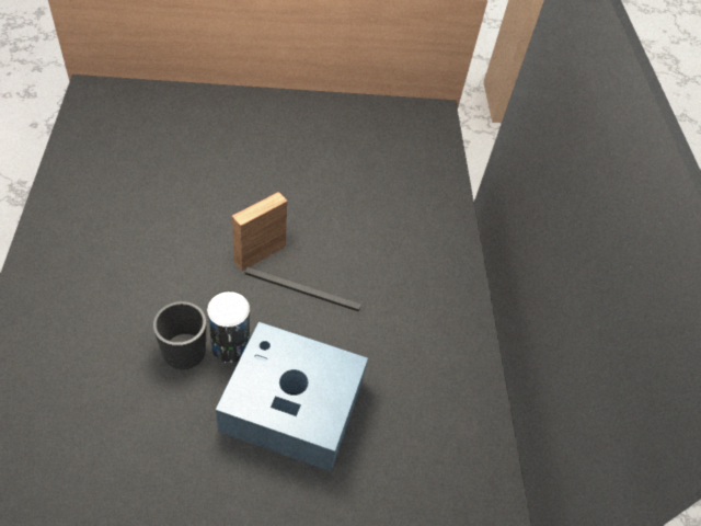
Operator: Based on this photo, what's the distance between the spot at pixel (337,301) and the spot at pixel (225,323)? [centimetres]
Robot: 25 centimeters
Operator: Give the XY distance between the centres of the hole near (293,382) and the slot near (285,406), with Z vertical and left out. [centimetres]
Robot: 4 centimeters
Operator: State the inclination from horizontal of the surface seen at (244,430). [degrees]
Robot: 90°
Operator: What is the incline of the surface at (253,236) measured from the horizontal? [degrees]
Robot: 90°
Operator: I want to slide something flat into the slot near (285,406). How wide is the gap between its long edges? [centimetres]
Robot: 2 centimeters
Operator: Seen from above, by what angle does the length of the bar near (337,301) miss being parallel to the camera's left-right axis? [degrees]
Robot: 18°
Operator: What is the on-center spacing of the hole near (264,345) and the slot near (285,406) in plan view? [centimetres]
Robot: 11 centimeters
